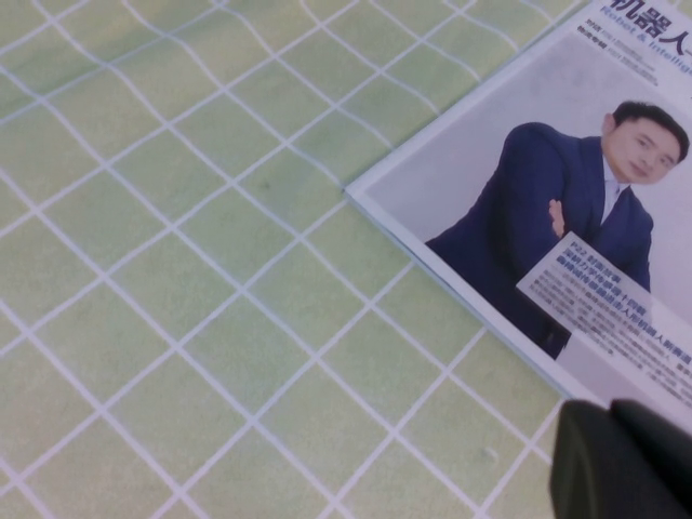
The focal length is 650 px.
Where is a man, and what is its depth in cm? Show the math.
Location: (541, 205)
Edge pixels: (504, 144), (648, 268)
Size in the image = √((648 - 504)² + (268 - 144)²) = 190 px
True size ≈ 10.0 cm
Distance = focal length × true size / size in the image = 650 × 10.0 / 190 = 34.2 cm
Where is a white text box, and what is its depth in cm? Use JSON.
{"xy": [611, 314], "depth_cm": 32.9}
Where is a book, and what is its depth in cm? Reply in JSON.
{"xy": [465, 162], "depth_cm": 35.6}
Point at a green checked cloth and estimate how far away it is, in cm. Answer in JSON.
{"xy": [184, 281], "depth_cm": 30.2}
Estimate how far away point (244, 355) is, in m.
0.291
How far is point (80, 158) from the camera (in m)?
0.321
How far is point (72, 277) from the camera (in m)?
0.295
